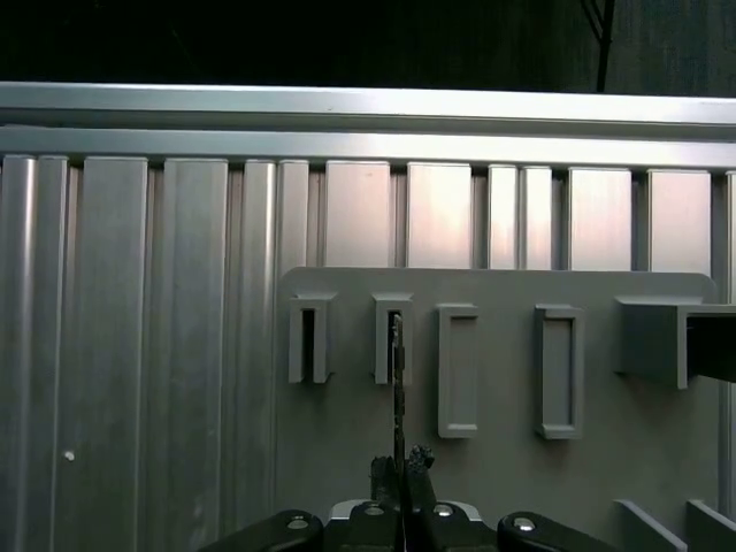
Input: Tell me the distance from the viewpoint to pixel column 280, row 476. Report lengths in centimeters. Roughly is fine. Digits only.
Output: 21
Input: Guess how far pixel column 662, row 211 is from the lens. Report lengths in centimeters. Roughly is fine. Digits only.
Output: 22
Input: Estimate depth: pixel column 542, row 315. Report lengths in centimeters. Roughly is fine. Digits only.
Output: 21
Input: Along the viewing direction, how far away is pixel column 669, row 296? Report lengths in centimeters. Roughly is fine. Digits only.
Output: 22
Input: Looking at this photo, what's the depth of pixel column 631, row 173? Report lengths in centimeters. Roughly is fine. Digits only.
Output: 23
Input: Distance of pixel column 30, row 61 from the lens? Report lengths in centimeters. Roughly is fine. Digits only.
Output: 103
Input: what is distance of pixel column 357, row 365 to the camera
Report lengths in centimeters. Roughly is fine. Digits only.
Output: 21
